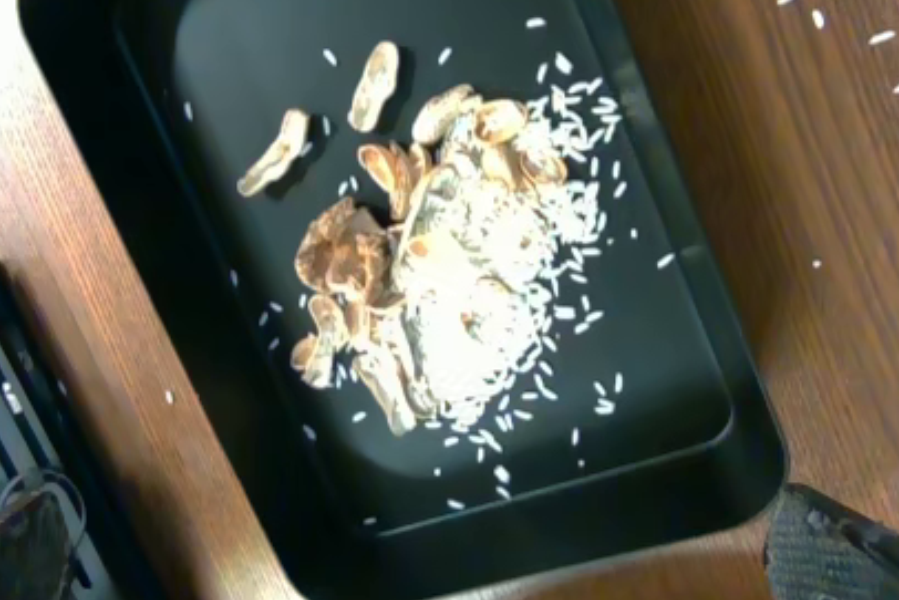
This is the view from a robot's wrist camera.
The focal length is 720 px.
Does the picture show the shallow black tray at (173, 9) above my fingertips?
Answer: Yes
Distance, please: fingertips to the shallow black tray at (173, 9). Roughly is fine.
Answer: About 25 cm
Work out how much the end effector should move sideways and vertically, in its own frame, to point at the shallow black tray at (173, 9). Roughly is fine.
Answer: 10 cm left and 4 cm up
